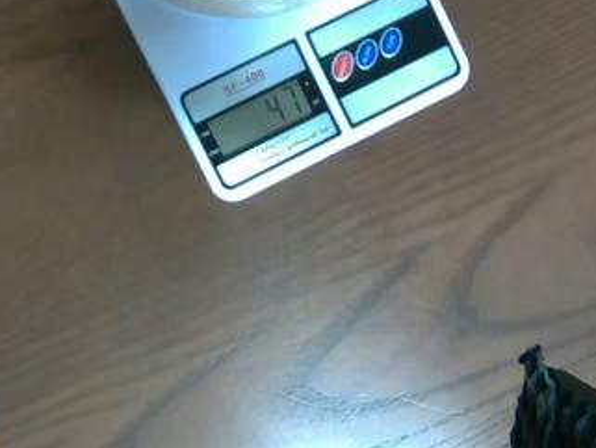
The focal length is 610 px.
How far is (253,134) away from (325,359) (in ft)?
0.41

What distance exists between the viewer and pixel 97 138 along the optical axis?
0.32 m

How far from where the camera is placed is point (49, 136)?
317 millimetres

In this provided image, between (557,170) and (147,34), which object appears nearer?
(147,34)

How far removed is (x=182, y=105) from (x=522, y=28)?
19.5 centimetres

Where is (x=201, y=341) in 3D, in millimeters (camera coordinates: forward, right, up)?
(319, -52, -61)

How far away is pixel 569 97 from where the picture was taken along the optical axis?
34.2cm

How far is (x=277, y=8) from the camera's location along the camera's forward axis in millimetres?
250

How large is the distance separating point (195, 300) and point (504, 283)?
0.543ft

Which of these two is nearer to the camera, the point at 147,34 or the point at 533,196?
the point at 147,34

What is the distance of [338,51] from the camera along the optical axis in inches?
12.29

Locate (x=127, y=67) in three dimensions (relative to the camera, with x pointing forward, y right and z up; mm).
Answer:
(322, -94, 86)

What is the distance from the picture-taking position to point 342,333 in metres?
0.33

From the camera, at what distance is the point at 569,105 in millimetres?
342

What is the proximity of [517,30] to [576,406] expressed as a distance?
0.969 feet

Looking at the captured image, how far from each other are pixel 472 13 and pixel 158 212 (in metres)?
0.21

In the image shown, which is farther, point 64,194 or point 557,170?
point 557,170

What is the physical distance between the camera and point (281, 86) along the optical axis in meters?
0.31

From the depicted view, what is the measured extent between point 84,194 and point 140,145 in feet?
0.13

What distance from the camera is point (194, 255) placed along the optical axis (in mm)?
321

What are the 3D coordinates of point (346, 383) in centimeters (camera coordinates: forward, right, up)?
(32.5, 2.5, -8.4)
